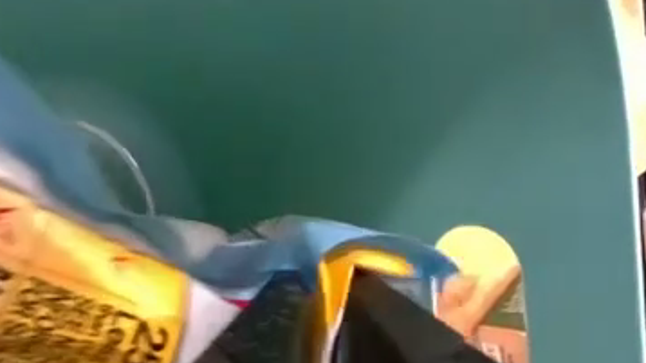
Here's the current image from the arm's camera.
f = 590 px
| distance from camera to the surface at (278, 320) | 81 millimeters. |
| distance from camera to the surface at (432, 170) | 129 millimeters. |
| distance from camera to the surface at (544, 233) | 120 millimeters. |
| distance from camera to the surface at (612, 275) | 115 millimeters. |
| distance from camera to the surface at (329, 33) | 118 millimeters. |
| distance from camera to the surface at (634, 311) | 114 millimeters. |
